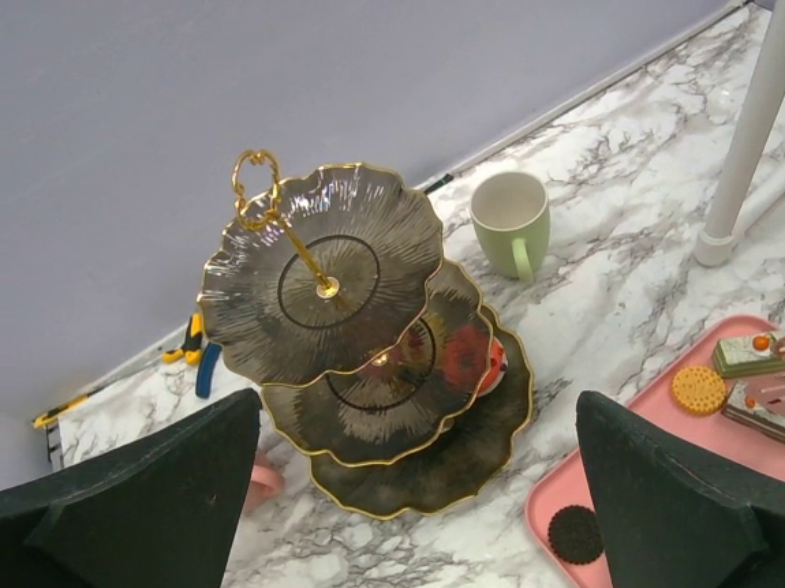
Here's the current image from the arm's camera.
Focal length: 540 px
Splitting the picture with one vertical line so the pink mug near <268, 483> and the green mug near <511, 203> land on different sides, which side gets the green mug near <511, 203>: left or right?
right
The arm nudges the pink mug near <268, 483> directly toward the green mug near <511, 203>. In which image direction does the pink mug near <268, 483> move, left or right?
right
